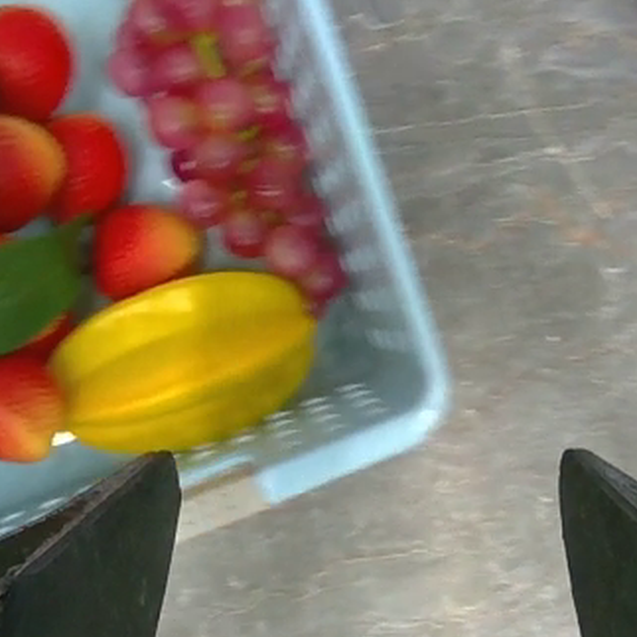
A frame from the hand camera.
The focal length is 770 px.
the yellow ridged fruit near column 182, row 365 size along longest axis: 8.4 cm
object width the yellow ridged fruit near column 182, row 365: 5.8 cm
